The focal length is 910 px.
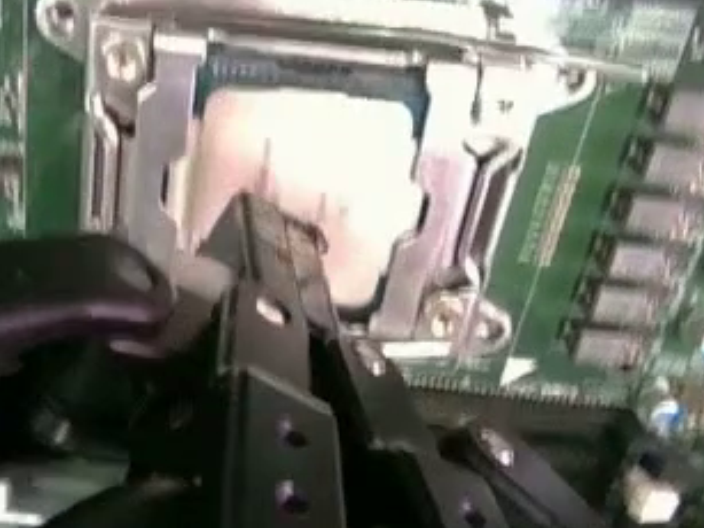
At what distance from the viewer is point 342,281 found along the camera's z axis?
189 millimetres

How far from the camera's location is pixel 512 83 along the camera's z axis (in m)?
0.176

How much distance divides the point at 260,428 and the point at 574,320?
12.8cm

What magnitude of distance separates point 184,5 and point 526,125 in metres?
0.068

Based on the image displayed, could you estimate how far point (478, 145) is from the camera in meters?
0.179

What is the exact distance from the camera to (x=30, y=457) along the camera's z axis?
0.326 ft

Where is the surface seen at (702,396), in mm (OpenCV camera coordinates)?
(78, 30, 219)

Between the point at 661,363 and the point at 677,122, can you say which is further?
the point at 661,363

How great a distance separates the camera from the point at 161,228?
17.9cm

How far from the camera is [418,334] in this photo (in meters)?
0.199

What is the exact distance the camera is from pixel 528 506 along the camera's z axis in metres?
0.113

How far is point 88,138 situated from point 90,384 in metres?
0.081

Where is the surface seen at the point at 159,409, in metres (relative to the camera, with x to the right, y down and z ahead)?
(-0.023, 0.018, 0.108)

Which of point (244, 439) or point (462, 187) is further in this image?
point (462, 187)

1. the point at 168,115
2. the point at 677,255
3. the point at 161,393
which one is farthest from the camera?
the point at 677,255

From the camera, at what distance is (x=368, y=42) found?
0.554 feet

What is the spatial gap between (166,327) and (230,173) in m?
0.072

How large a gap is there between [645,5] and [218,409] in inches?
4.73

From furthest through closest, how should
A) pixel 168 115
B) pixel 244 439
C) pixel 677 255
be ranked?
pixel 677 255
pixel 168 115
pixel 244 439

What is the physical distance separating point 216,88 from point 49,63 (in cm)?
3.3

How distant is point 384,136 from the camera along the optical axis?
17.4cm

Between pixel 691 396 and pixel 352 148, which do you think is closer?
pixel 352 148

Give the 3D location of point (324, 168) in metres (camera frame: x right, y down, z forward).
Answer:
(-0.006, -0.018, 0.175)
